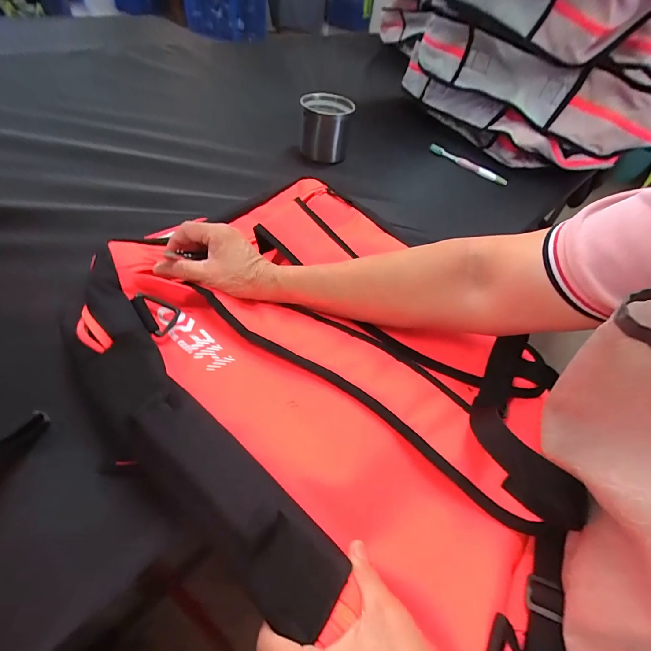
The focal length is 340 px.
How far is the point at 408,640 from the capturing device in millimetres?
204

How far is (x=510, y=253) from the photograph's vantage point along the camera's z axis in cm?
29.2

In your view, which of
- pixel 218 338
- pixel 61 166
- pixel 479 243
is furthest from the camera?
pixel 61 166

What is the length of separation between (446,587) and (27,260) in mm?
567

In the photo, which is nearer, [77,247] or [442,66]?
[77,247]

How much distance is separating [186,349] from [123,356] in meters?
0.061

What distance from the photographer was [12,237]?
0.447 metres

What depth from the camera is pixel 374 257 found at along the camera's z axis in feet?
1.195

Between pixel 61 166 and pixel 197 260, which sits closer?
pixel 197 260

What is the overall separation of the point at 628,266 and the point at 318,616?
0.991ft

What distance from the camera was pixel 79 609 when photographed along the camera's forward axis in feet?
0.790

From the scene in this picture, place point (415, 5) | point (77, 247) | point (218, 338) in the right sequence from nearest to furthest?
point (218, 338), point (77, 247), point (415, 5)

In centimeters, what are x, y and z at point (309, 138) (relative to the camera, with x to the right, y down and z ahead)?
(-3.3, -39.2, 72.2)

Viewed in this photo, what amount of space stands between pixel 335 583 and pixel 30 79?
113.9 centimetres

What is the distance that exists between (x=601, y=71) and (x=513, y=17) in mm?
190

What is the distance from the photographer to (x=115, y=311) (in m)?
0.306

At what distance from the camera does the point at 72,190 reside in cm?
54.2

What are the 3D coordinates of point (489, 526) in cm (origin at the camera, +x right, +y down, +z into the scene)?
(13.5, 16.6, 28.3)

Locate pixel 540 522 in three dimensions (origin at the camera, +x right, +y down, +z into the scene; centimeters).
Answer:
(16.5, 15.1, 26.4)

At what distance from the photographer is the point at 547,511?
0.875 ft

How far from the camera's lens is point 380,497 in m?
0.294

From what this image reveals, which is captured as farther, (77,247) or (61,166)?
(61,166)

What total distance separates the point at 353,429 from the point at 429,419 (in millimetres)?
74
